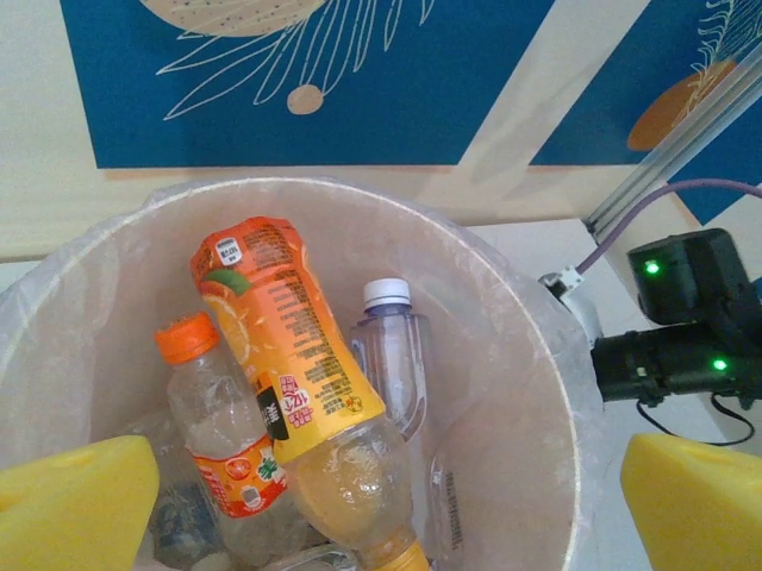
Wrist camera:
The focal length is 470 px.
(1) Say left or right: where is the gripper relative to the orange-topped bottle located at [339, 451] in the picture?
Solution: right
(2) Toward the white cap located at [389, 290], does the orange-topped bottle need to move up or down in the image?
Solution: up
